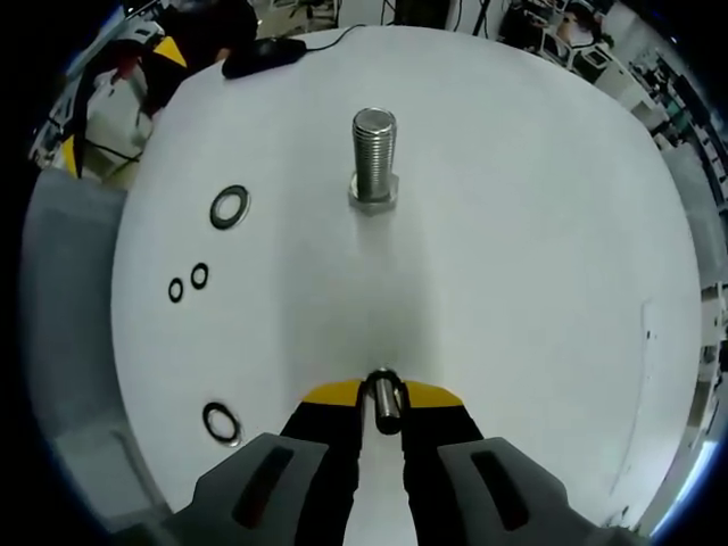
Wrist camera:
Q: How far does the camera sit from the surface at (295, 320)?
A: ~0.134 m.
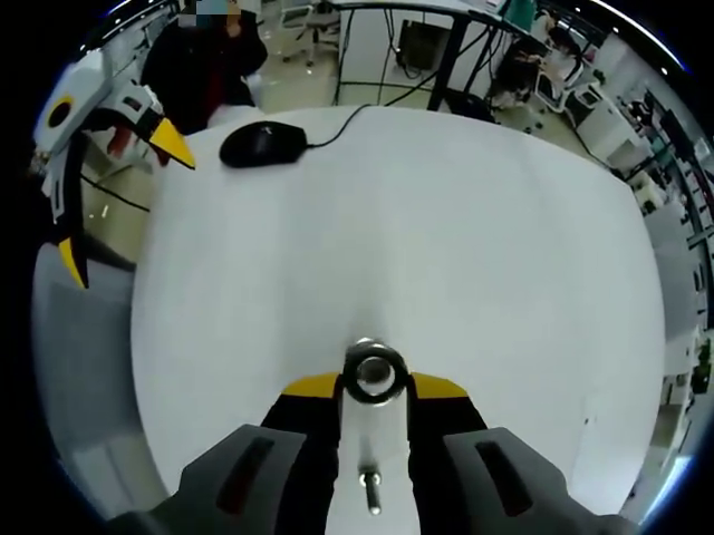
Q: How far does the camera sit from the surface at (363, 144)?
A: ~0.249 m.
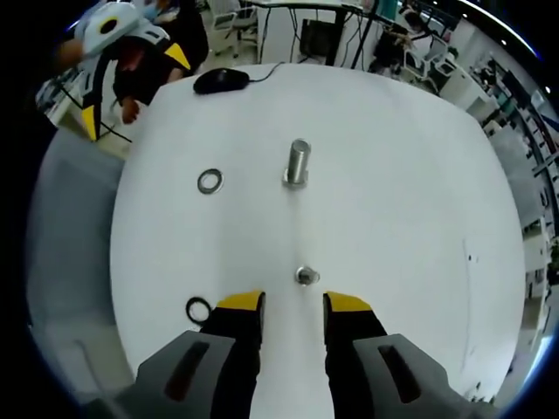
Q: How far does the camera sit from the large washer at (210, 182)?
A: ~0.213 m.
